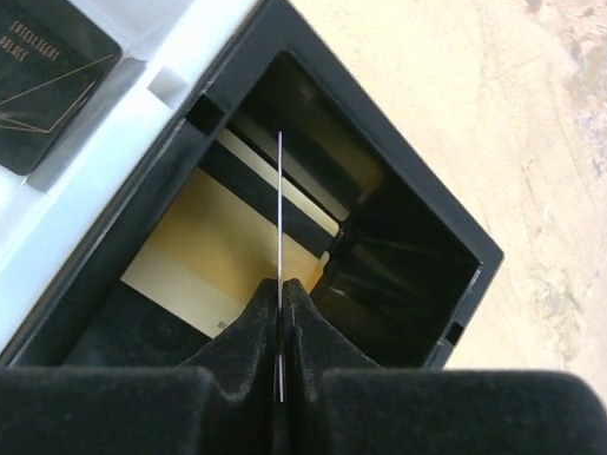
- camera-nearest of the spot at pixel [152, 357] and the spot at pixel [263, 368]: spot at pixel [263, 368]
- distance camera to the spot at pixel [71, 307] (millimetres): 92
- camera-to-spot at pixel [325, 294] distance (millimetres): 210
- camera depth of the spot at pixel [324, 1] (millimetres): 208
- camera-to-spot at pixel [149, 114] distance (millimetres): 97
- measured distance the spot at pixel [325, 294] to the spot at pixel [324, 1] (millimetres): 131
